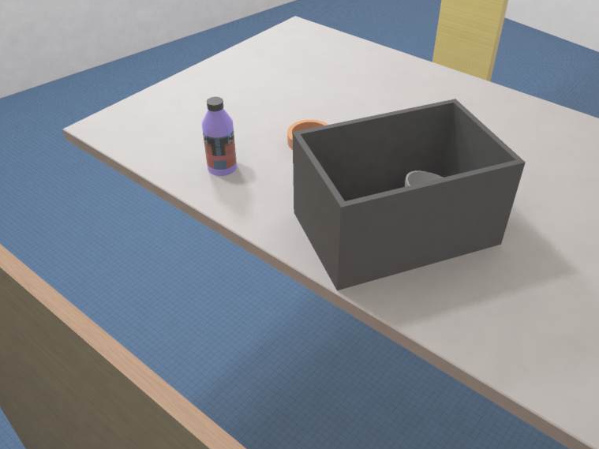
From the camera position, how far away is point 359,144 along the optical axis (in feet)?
3.354

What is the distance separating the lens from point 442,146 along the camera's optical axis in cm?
109.3

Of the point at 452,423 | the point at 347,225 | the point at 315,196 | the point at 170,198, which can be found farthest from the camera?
the point at 452,423

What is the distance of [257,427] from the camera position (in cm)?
178.2

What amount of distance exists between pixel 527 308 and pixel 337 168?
0.380 meters

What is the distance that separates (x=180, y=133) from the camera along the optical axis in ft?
4.189

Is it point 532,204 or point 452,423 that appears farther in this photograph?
point 452,423

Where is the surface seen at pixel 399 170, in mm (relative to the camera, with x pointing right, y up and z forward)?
(182, 99, 1093)

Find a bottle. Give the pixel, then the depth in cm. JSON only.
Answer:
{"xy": [219, 139], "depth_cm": 110.9}

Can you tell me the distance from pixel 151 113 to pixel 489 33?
1.518 metres

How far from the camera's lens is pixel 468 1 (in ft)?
7.556

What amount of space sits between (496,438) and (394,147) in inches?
43.38

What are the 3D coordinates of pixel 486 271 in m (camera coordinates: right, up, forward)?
(0.301, -0.076, 0.970)

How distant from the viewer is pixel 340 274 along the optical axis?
919 mm

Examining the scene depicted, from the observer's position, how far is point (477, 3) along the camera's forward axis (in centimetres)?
228.2

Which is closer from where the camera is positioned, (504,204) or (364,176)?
(504,204)

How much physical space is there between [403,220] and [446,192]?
0.243 ft

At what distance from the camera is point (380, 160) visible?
3.485 feet
